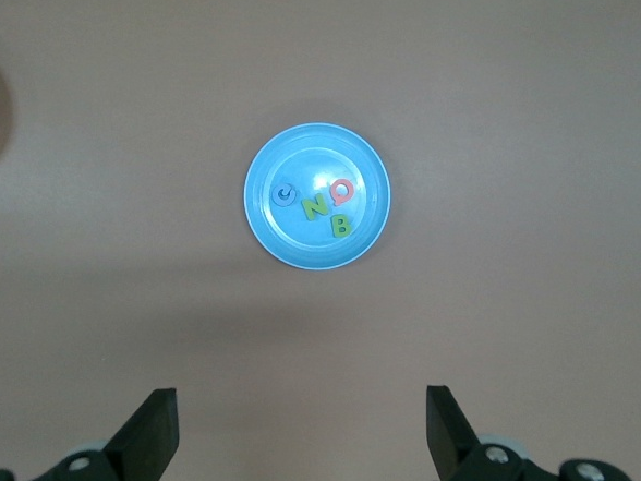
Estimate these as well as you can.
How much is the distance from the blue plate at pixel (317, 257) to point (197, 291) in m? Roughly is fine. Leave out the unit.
0.18
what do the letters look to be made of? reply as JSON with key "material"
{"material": "plastic or foam"}
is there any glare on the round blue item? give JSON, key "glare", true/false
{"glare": true}
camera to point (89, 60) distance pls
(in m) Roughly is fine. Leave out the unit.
0.59
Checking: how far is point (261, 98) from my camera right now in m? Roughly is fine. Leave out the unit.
0.59
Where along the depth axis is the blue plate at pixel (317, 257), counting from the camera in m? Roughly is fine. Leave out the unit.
0.58
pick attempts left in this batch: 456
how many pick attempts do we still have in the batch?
There are 456 pick attempts left in the batch.
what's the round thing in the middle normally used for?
serving or holding food
